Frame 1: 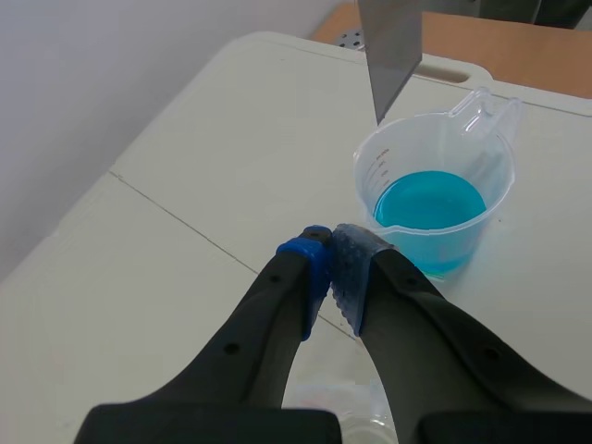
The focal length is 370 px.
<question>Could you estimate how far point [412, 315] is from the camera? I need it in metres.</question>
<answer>0.081 meters</answer>
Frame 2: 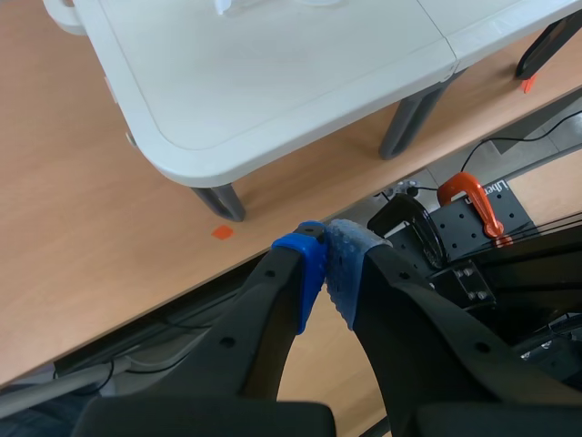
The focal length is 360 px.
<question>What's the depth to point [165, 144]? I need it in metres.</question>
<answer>0.281 meters</answer>
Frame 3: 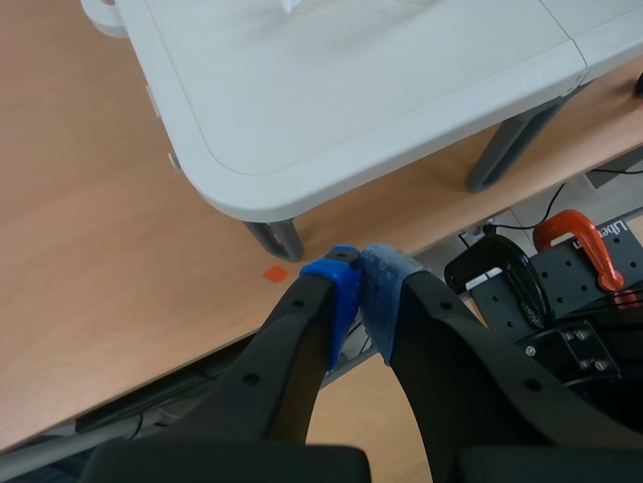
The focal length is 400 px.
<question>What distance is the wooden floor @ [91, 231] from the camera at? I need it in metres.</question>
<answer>0.483 meters</answer>
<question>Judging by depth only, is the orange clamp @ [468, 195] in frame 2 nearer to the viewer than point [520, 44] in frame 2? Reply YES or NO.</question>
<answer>YES</answer>
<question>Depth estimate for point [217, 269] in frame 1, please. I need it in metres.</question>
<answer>0.333 meters</answer>
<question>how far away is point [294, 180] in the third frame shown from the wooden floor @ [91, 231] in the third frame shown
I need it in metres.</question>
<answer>0.357 meters</answer>
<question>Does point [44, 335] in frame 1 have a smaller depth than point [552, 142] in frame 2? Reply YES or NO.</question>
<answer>YES</answer>
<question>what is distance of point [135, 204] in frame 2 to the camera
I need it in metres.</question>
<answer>0.503 meters</answer>
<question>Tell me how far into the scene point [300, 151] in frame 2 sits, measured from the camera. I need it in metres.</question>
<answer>0.516 meters</answer>
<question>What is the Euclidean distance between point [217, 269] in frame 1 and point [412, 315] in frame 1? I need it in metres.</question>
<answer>0.271 meters</answer>
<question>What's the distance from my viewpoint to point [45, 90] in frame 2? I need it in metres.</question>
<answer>0.543 meters</answer>
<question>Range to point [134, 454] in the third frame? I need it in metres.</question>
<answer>0.046 meters</answer>
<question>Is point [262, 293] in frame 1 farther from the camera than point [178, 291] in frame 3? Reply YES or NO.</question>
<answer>NO</answer>
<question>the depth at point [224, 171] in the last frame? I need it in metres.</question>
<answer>0.249 meters</answer>
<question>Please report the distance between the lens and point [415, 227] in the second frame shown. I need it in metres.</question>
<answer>0.471 meters</answer>
